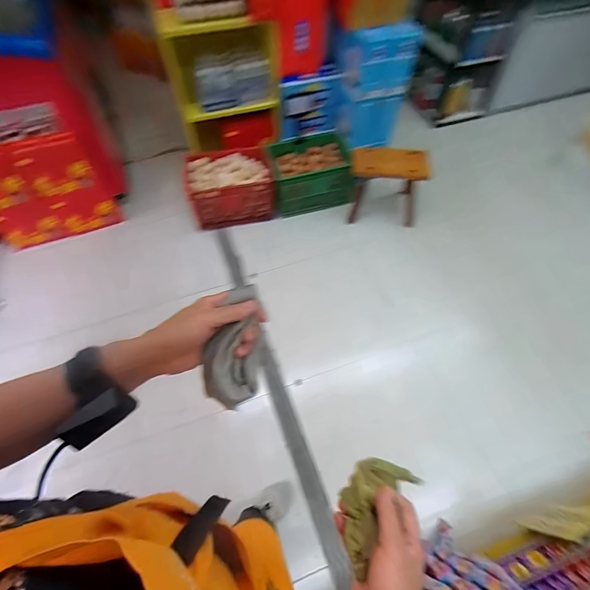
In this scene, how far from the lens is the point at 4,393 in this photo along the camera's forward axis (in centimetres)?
31.6

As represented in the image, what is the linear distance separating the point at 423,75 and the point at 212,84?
4.807 ft

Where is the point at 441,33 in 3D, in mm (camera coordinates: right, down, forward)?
(892, -1591, 2061)

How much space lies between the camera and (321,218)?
6.175 ft

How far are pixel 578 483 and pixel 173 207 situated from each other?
215.0cm

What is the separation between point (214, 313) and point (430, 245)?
1698 millimetres

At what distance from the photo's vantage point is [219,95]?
60.95 inches

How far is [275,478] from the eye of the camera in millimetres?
1185

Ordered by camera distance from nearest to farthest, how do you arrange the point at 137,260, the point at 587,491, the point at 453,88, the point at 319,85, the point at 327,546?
the point at 327,546 → the point at 587,491 → the point at 319,85 → the point at 137,260 → the point at 453,88

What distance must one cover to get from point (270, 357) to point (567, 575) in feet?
3.493

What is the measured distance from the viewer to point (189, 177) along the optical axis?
174.8 centimetres

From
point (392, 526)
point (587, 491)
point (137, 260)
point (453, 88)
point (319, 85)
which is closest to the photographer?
point (392, 526)

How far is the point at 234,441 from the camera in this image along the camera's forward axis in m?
1.263

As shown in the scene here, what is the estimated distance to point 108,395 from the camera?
11.73 inches

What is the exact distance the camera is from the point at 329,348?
1822 millimetres

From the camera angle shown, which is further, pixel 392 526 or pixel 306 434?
pixel 306 434

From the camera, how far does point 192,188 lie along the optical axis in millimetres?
1731

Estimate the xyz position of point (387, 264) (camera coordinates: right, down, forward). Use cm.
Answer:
(53.6, -17.4, 190.3)

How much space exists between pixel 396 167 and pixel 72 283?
1.832 m

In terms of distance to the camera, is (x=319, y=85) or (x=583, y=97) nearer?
(x=319, y=85)

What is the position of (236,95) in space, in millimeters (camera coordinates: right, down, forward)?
(-282, -946, 1580)

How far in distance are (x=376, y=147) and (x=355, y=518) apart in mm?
1841

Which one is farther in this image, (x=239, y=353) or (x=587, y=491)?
(x=587, y=491)
